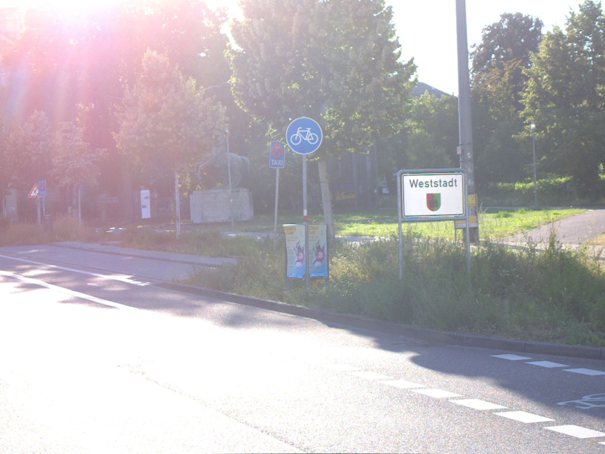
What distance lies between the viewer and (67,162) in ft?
228

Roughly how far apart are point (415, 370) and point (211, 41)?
6505cm

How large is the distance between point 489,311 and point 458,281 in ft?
7.30

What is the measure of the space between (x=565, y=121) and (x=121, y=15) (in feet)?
90.5

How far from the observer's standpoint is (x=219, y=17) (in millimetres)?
78472

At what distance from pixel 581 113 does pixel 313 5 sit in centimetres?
5347

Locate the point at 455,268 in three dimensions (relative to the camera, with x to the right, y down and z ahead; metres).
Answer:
(2.34, 0.63, 19.70)

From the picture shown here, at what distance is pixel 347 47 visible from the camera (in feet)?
92.7

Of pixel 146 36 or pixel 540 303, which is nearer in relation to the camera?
pixel 540 303

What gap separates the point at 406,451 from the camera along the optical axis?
841 cm

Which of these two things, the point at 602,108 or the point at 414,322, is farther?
the point at 602,108

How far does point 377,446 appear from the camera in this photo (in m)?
8.61

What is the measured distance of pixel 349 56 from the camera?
27.9 metres

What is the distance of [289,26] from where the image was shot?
28585mm

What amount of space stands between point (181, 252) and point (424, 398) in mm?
29752

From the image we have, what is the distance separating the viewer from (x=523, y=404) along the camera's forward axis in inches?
406

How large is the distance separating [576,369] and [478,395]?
212 centimetres

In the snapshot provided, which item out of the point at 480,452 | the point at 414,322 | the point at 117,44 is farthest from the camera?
the point at 117,44

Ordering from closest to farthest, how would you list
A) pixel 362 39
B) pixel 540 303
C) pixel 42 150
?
1. pixel 540 303
2. pixel 362 39
3. pixel 42 150

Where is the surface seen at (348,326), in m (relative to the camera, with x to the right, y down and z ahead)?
(0.63, 1.34, 17.60)

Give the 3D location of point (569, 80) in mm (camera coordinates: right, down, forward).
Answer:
(16377, -8917, 79218)

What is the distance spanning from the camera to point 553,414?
980 centimetres

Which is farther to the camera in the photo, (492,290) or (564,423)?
(492,290)
